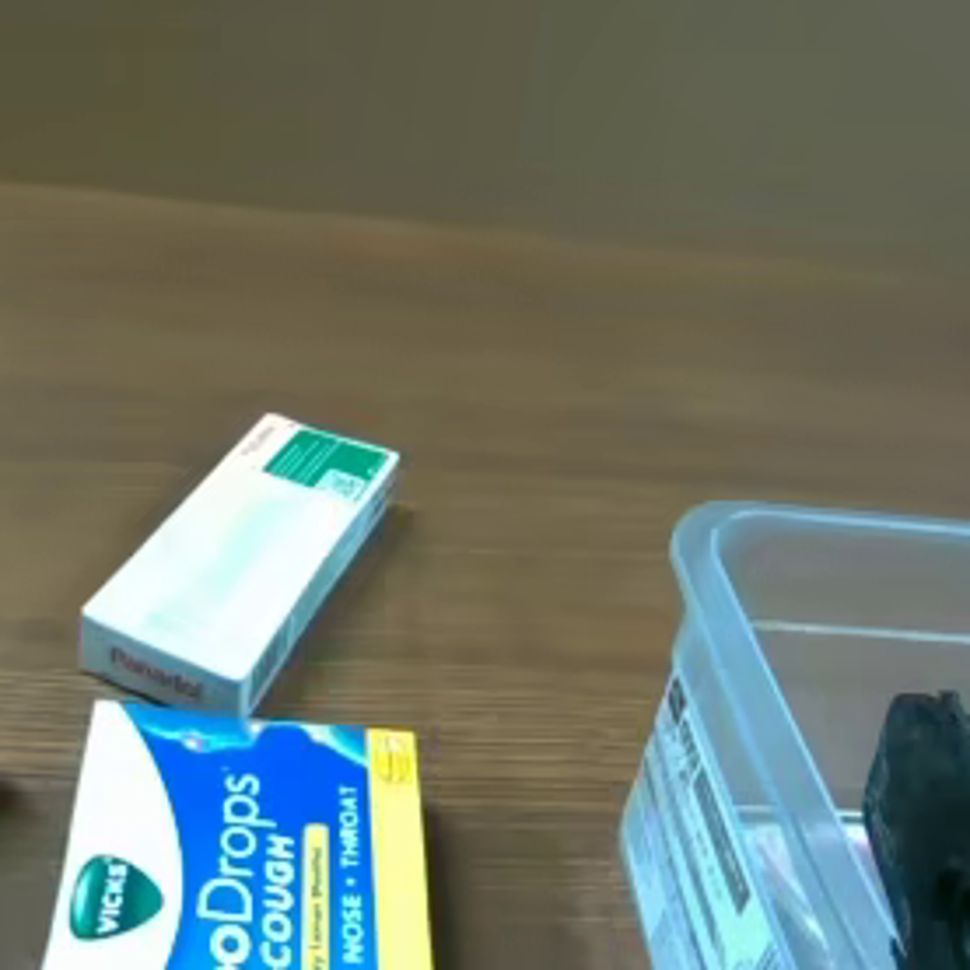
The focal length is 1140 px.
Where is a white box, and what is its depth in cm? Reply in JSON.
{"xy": [194, 625], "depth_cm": 30.5}
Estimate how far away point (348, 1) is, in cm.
56.3
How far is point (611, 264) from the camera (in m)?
0.611
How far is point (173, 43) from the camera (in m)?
0.569
